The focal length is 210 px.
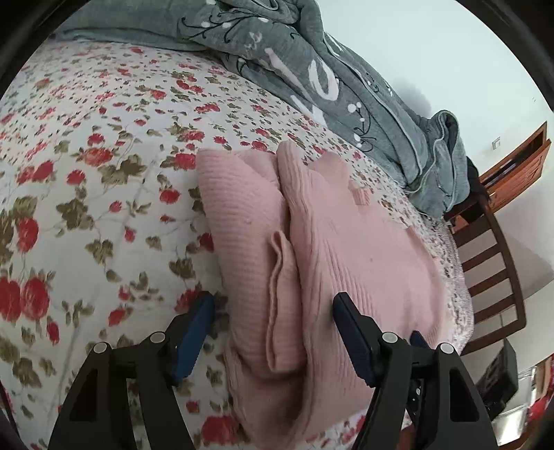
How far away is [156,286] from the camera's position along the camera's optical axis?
0.088 metres

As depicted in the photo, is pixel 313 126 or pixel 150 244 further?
pixel 313 126

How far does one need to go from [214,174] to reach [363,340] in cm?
11.1

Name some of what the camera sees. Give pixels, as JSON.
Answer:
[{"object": "flowered bed", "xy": [86, 215]}]

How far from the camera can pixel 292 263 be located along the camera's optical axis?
11.0 centimetres

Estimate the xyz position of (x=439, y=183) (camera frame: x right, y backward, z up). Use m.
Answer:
(0.556, -0.534, 0.190)

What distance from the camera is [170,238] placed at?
10.6cm

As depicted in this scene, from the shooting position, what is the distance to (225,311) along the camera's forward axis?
106mm

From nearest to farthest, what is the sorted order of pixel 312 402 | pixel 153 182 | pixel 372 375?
pixel 372 375
pixel 312 402
pixel 153 182

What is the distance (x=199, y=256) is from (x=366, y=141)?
1.634 ft

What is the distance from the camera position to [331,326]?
10.2cm

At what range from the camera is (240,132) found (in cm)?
20.9

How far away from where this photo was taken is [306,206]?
0.131 m

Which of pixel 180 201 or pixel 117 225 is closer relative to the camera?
pixel 117 225

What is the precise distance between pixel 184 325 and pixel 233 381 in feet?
0.132

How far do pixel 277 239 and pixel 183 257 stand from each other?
0.169 ft

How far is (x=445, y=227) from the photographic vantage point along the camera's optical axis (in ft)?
2.403

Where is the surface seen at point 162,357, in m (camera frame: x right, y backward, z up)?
(-0.041, -0.062, -0.043)
